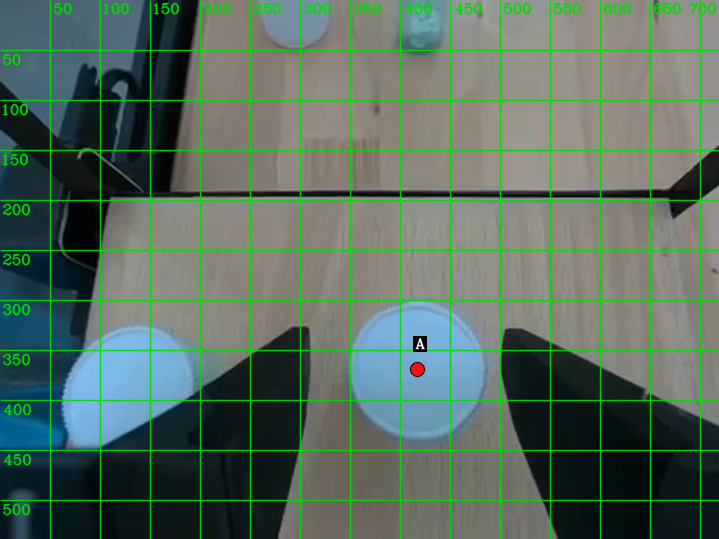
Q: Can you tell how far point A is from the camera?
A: Around 0.094m.
